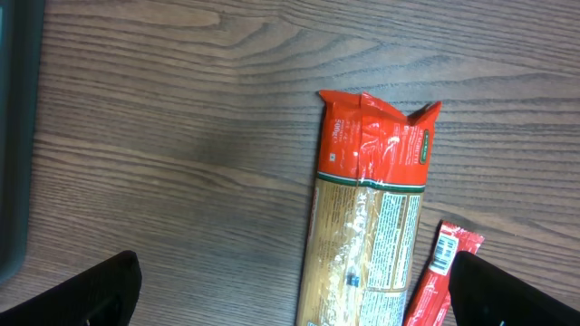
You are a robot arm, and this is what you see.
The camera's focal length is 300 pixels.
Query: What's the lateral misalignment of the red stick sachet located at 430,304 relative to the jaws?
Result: My estimate is 0.119 metres to the right.
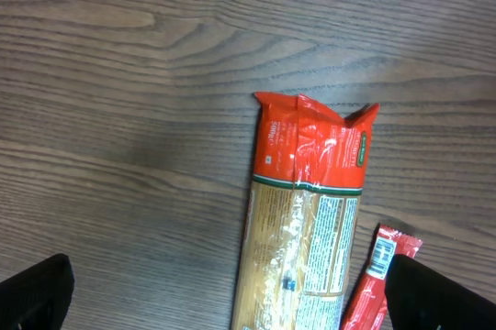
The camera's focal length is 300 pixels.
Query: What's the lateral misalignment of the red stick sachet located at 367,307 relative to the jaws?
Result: My estimate is 0.120 metres to the right.
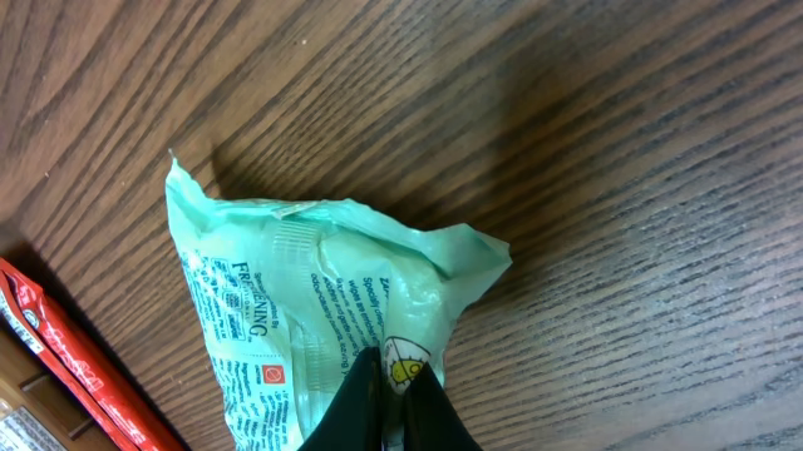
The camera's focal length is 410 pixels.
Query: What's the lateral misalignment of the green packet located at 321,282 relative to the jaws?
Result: My estimate is 0.017 metres to the left.
